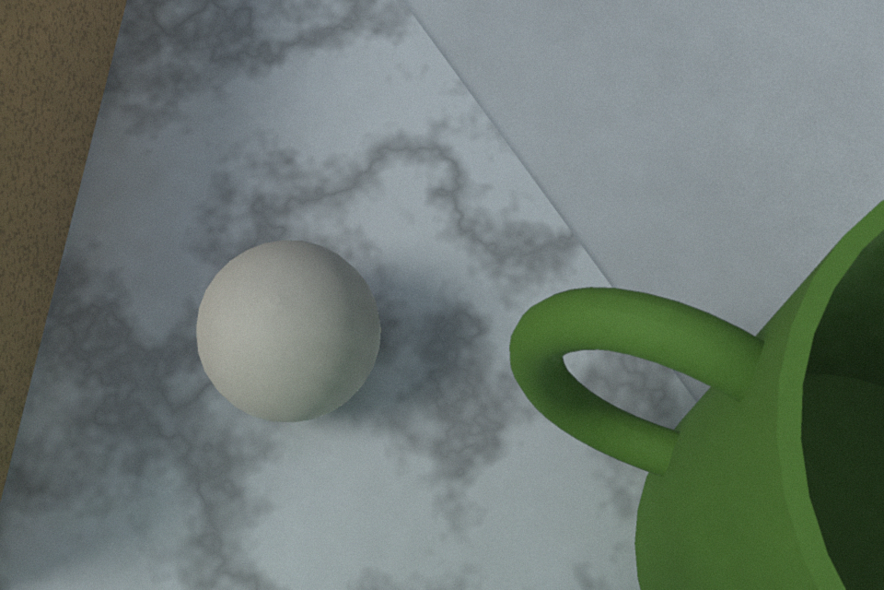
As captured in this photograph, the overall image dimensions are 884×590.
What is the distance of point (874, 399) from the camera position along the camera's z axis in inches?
9.38

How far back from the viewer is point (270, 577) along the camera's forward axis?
0.23 m

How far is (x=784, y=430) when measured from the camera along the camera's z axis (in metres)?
0.13

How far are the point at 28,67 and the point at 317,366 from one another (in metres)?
0.09

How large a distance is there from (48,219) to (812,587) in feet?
0.63

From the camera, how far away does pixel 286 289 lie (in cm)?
21.1

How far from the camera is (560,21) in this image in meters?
0.28

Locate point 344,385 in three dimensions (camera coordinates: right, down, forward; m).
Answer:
(-0.021, 0.019, 0.219)

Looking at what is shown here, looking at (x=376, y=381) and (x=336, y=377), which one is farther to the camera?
(x=376, y=381)

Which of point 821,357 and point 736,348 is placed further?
point 821,357

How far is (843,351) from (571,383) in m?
0.07

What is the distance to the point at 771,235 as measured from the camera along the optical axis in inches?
10.17

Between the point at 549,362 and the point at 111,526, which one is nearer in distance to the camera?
the point at 549,362

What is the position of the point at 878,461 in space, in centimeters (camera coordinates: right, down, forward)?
(9.9, 3.8, 23.3)

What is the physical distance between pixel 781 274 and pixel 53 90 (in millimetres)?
181

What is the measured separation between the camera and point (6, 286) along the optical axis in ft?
0.75

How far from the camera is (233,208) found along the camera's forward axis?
26.2 cm

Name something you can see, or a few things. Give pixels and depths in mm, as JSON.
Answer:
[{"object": "mug", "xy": [748, 442], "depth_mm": 143}]
